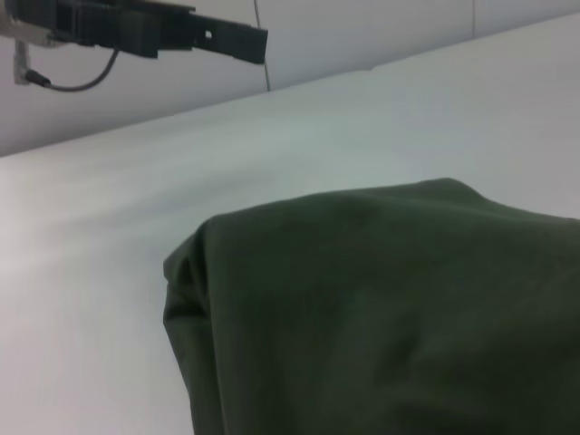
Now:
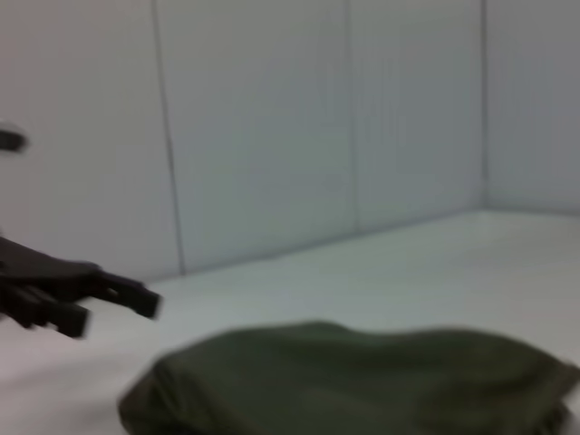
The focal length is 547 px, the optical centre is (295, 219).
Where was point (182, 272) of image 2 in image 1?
[268, 88]
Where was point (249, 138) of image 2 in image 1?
out of view
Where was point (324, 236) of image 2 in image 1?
[431, 39]
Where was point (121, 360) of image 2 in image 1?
[196, 184]
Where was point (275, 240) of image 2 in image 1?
[371, 45]
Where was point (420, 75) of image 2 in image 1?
out of view
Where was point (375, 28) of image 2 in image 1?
out of view
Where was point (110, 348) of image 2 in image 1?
[186, 170]
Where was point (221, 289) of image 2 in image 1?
[306, 105]
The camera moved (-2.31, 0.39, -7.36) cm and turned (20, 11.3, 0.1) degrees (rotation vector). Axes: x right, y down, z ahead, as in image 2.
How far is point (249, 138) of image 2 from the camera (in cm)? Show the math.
Same point in image 1: out of view, so can't triangulate
Depth ≈ 97.7 cm
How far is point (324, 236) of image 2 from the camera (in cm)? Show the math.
Same point in image 1: (431, 39)
Lens distortion: small
Corrected for the turn = (431, 39) rotated by (-20, -11.3, -0.1) degrees = (315, 239)
Parallax in x = 315 − 324 = -9 px, too small to triangulate
Depth ≈ 108.5 cm
